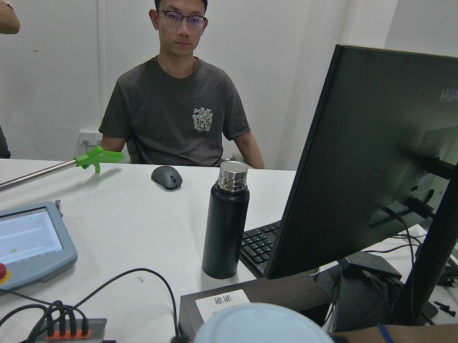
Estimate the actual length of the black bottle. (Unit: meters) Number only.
0.232
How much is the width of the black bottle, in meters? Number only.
0.069
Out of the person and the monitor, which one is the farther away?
person
